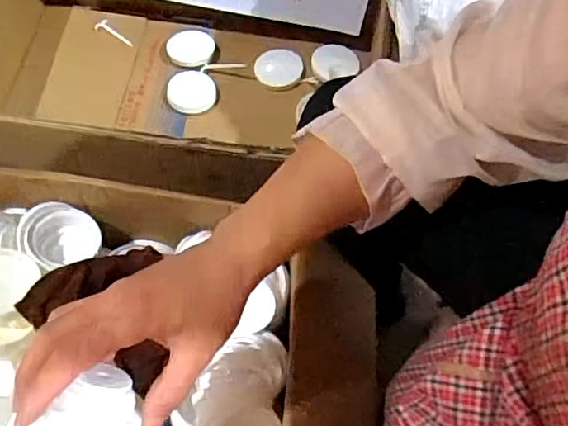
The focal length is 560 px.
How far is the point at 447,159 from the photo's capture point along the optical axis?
400 millimetres

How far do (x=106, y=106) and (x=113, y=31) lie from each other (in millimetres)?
161

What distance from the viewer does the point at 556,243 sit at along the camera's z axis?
1.129ft

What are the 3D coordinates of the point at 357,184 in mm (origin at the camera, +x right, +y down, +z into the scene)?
(50, -20, 387)

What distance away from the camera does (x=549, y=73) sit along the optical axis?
0.322 m

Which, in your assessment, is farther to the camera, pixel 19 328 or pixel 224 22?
pixel 224 22

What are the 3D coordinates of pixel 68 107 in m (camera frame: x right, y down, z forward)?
(-0.464, -0.226, 1.185)

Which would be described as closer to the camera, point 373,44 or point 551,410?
point 551,410

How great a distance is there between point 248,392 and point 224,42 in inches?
30.74

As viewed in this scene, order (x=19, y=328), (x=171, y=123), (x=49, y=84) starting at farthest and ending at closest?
(x=49, y=84) > (x=171, y=123) > (x=19, y=328)

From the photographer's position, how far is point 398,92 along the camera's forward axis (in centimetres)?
39.6

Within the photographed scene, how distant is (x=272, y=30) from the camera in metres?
1.114

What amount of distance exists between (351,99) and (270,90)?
0.679m

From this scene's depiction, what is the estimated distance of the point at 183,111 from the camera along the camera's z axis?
3.405 ft

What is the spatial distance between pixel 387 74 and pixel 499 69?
3.38 inches

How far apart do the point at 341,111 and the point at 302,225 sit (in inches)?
3.51

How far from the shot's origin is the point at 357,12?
104.2 centimetres

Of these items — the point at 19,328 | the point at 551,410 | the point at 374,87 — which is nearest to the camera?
the point at 551,410

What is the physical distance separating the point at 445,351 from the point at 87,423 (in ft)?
1.145

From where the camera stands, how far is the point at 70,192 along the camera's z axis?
24.77 inches

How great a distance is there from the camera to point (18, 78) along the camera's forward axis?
1.118m

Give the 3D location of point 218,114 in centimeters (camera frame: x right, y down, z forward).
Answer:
(-12.3, -18.5, 104.6)

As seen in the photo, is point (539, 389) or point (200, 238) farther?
point (200, 238)
